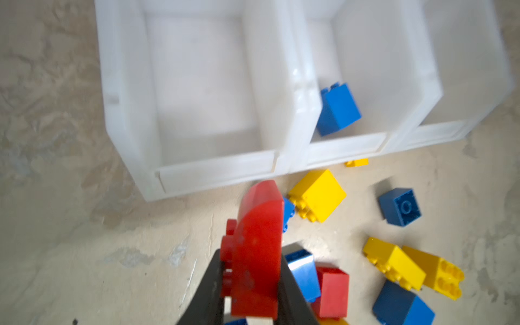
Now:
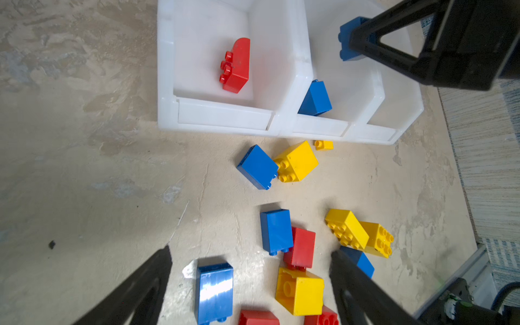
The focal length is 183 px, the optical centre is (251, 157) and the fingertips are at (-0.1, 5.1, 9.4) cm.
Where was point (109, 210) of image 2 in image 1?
[119, 282]
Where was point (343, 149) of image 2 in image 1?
[384, 158]
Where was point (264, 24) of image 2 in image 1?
[257, 34]
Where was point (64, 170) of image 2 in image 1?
[74, 251]
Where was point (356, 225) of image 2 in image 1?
[404, 263]
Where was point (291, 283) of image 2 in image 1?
out of view
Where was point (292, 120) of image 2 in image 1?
[304, 153]
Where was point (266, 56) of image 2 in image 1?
[264, 78]
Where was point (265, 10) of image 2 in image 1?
[256, 16]
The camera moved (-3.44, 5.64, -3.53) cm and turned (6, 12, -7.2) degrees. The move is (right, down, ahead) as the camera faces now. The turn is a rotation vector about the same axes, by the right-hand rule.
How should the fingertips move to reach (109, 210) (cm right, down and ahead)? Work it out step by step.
In image 1: (119, 282)
Lens distortion: small
Without the rotation = (119, 282) rotated by (-6, -12, 7.2) degrees = (9, 320)
Parallax in y = 320 − 210 = 110 px
Pixels from centre = 320 − 157 = 163 px
Depth = (focal length × move down − pixels from centre × move ahead) ÷ parallax = (183 × 5.64 − 163 × (-3.53)) ÷ 110 = (1032.12 − (-575.39)) ÷ 110 = 1607.51 ÷ 110 = 14.6 cm
Right of the camera ≈ -11.4 cm
Down from the camera ≈ 3.9 cm
Offset = (right, down, depth) − fingertips = (-11.4, 3.9, 14.6) − (-0.1, 5.1, 9.4) = (-11.3, -1.2, 5.2) cm
Between the fingers? no
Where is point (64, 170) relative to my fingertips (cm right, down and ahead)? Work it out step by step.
In image 1: (74, 251)
Lens distortion: small
Without the rotation = (74, 251) rotated by (-6, -12, 7.2) degrees = (-57, 276)
Parallax in x = -57 − 64 = -121 px
Pixels from centre = -57 − 251 = -308 px
Depth = (focal length × move right − pixels from centre × move ahead) ÷ parallax = (183 × (-3.44) − (-308) × (-3.53)) ÷ (-121) = (-629.52 − 1087.24) ÷ (-121) = -1716.76 ÷ (-121) = 14.2 cm
Right of the camera = (x − centre x) × depth ÷ focal length = (64 − 251) × 14.2 ÷ 183 = -14.5 cm
Down from the camera = (y − centre y) × depth ÷ focal length = (170 − 157) × 14.2 ÷ 183 = 1.0 cm
Offset = (right, down, depth) − fingertips = (-14.5, 1.0, 14.2) − (-0.1, 5.1, 9.4) = (-14.4, -4.1, 4.8) cm
Between the fingers? no
